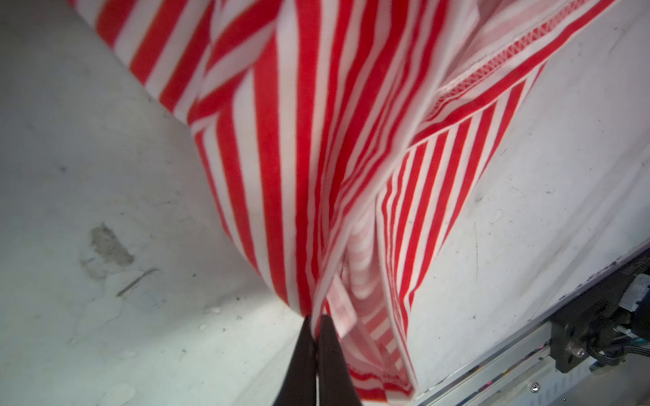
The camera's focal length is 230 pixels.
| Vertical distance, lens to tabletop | 10 cm. |
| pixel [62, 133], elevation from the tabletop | 0 cm. |
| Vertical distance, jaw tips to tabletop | 3 cm. |
